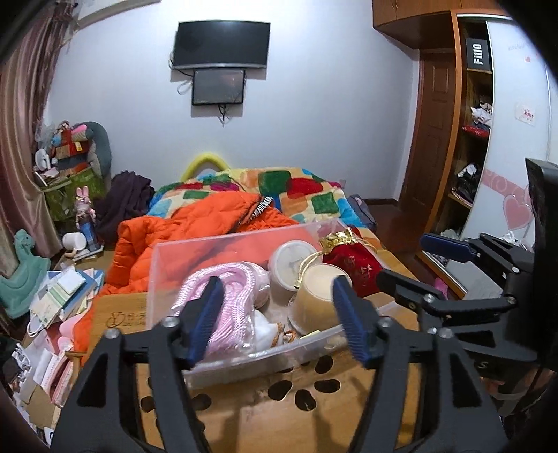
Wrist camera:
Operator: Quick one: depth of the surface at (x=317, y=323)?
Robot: ~8.1in
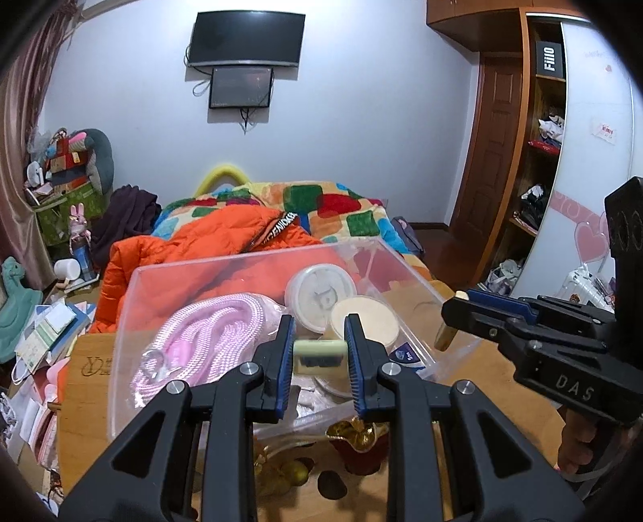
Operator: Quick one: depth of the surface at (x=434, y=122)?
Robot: ~70.4in
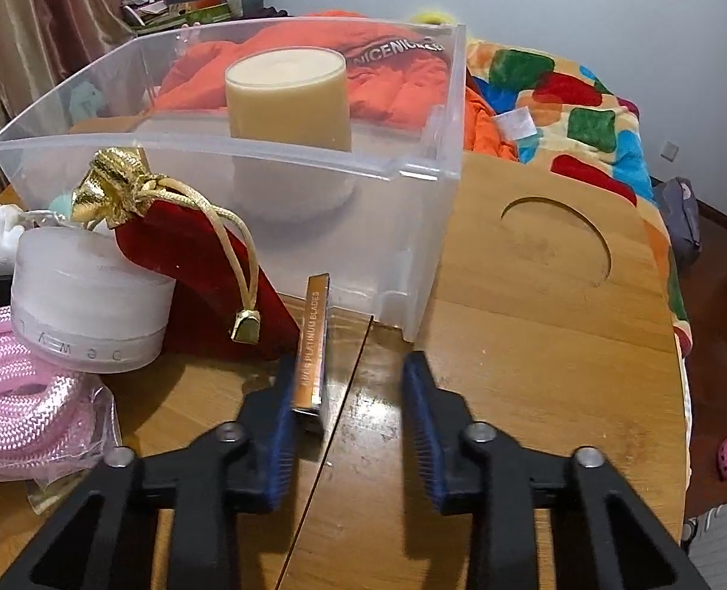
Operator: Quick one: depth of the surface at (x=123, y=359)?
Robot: ~3.9in
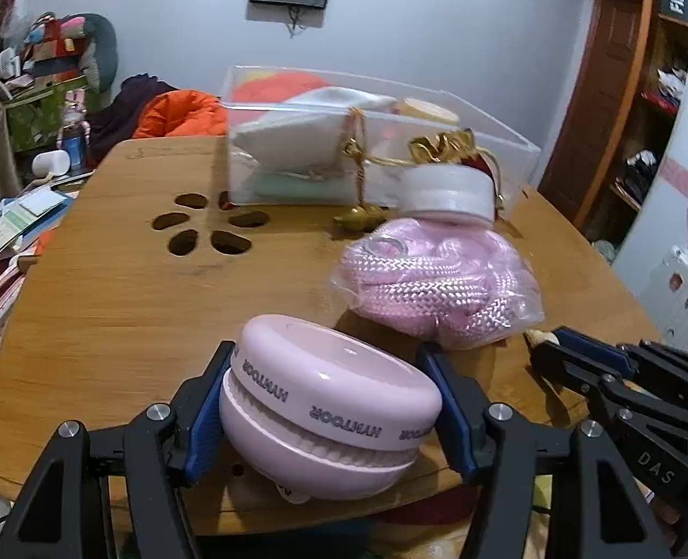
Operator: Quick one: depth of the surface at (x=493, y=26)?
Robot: ~57.5in
